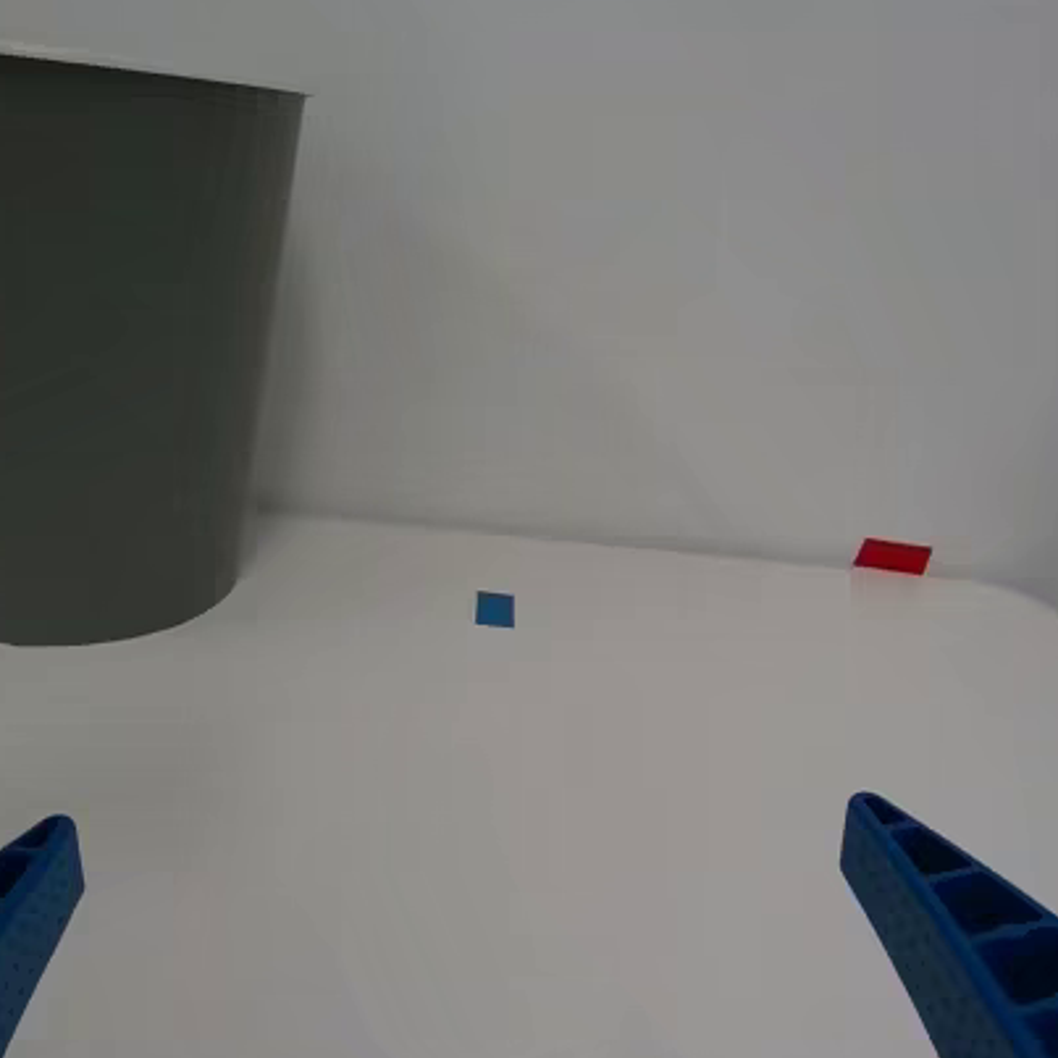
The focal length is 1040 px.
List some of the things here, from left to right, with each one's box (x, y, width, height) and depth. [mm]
1. blue square: [475, 591, 40, 36]; 517 mm
2. red rectangle: [853, 538, 79, 37]; 628 mm

